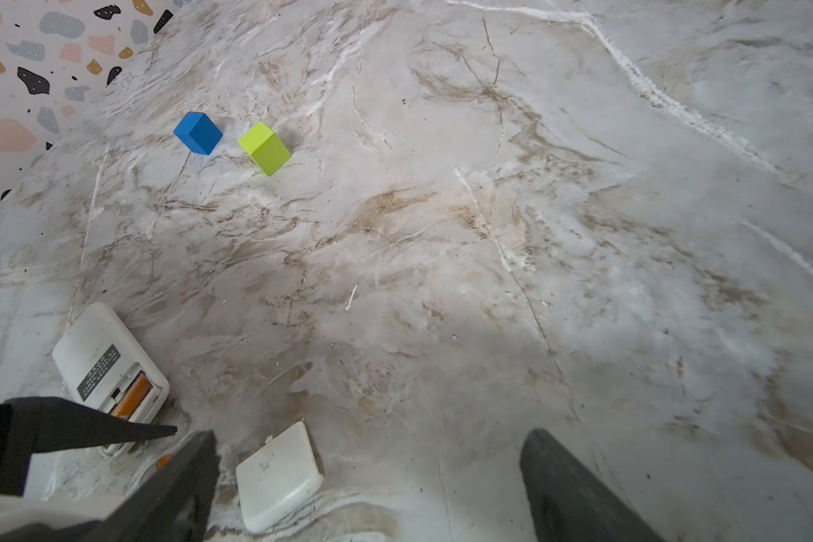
Question: Which side of the image centre is crowded by the remote control, left or right?
Answer: left

Question: To get the remote control out of the picture by the longest sideways route, do I slide it left or right?
Answer: right

